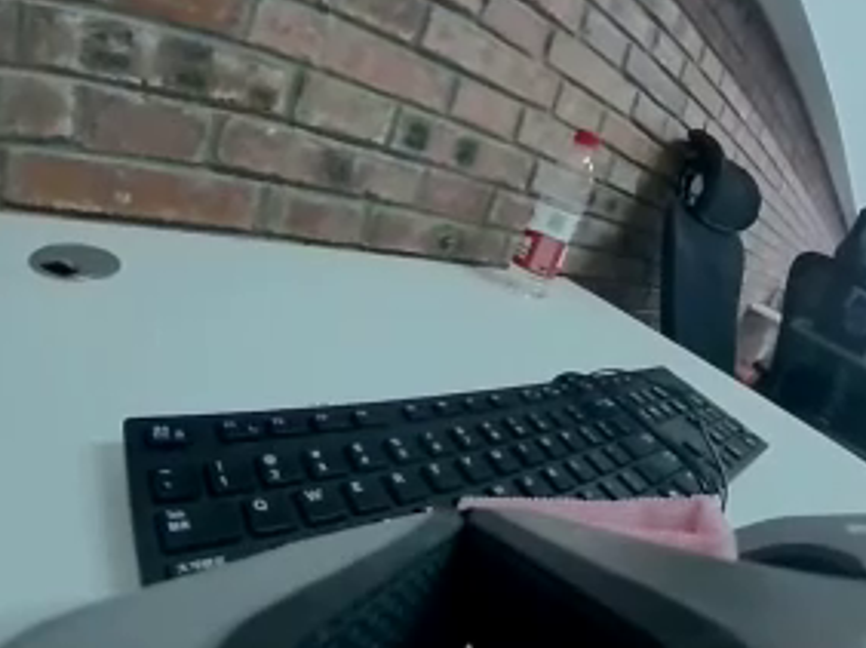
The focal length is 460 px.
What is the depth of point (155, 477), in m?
0.136
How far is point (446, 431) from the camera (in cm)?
22.6
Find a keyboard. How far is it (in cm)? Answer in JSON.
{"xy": [225, 486], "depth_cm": 14.5}
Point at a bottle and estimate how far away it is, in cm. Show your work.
Position in the image: (566, 191)
Edge pixels: (530, 289), (582, 131)
Apparent size = √((582 − 530)² + (289 − 131)²) = 166 px
Real size ≈ 21.1 cm
Depth = focal length × real size ÷ apparent size = 460 × 21.1 ÷ 166 = 58.5 cm
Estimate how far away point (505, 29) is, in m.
0.526
